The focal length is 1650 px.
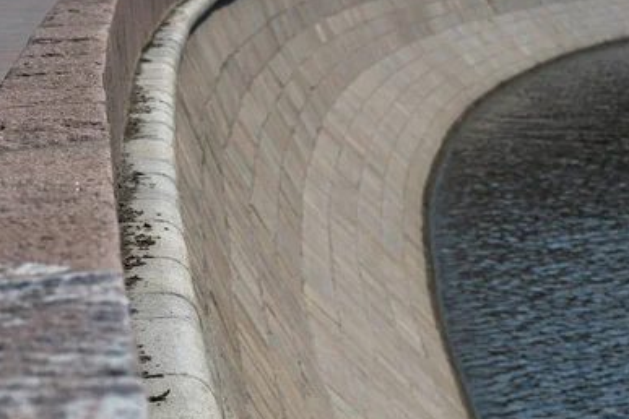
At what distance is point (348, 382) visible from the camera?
9684 mm

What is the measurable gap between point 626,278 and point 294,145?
10.7 ft

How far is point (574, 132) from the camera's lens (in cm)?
2398

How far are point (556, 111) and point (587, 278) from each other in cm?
1133

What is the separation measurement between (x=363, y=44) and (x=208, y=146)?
41.5 ft

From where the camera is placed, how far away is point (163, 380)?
4334mm

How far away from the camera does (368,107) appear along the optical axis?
20.6 metres

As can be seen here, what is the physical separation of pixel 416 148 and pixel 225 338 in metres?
14.3

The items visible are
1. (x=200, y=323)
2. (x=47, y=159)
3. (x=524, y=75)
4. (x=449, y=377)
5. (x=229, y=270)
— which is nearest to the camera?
(x=47, y=159)

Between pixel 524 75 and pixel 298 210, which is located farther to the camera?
pixel 524 75

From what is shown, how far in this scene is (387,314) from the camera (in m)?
12.6

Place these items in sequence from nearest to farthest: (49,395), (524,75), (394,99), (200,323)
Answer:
(49,395) < (200,323) < (394,99) < (524,75)

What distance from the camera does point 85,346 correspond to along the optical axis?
1872 mm

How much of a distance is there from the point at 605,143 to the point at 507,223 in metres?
6.09

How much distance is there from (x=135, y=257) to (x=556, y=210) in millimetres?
13332

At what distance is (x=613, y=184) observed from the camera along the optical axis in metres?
20.1

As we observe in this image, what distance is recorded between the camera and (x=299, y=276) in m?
11.2

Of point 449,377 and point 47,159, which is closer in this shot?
point 47,159

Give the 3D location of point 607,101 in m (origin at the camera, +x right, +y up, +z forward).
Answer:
(4.81, 1.78, 27.34)

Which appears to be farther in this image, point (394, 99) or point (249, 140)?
point (394, 99)

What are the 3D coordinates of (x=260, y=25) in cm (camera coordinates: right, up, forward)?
(-57, 195, 1748)

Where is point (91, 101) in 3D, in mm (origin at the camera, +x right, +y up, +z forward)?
(-648, 315, 4806)

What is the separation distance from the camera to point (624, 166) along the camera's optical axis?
21223 millimetres
